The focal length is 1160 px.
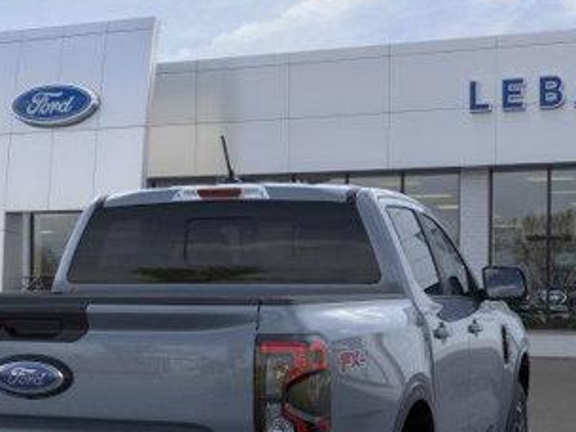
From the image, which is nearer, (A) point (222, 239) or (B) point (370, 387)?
(B) point (370, 387)

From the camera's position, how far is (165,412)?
3.67 meters

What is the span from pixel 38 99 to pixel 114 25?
2.34 m

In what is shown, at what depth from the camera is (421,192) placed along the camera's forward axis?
2551 centimetres

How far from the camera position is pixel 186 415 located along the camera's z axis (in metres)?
3.65

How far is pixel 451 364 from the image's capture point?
548 cm

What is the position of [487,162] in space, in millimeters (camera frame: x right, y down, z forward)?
(4063, -1090, 24435)

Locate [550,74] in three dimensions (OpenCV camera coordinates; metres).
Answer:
(5.19, -2.79, 24.01)

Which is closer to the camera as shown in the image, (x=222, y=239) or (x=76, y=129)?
(x=222, y=239)

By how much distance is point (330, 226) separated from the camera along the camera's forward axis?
17.8 ft

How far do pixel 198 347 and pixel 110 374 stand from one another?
31cm

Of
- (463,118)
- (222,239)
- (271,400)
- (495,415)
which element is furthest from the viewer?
(463,118)

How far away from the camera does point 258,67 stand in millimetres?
25796

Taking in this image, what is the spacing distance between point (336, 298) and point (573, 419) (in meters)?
9.26

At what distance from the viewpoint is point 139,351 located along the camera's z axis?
3706mm

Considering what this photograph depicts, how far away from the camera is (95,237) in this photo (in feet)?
18.7

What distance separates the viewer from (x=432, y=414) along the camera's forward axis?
4862mm

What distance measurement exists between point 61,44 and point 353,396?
23.2 m

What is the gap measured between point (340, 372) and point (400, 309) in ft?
3.12

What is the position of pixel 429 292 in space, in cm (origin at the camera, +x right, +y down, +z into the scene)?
(67, 37, 564)

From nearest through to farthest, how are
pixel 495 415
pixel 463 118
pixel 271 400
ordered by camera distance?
pixel 271 400 → pixel 495 415 → pixel 463 118

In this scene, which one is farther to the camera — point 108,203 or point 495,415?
point 495,415

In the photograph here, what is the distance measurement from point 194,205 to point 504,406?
8.59ft
